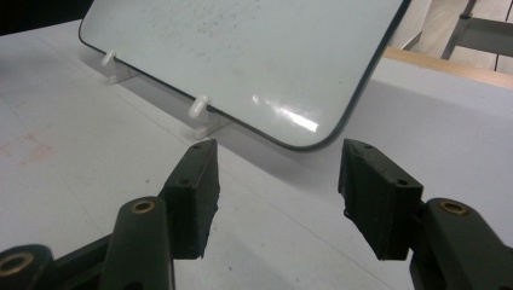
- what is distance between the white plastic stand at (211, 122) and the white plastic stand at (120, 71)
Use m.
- 0.17 meters
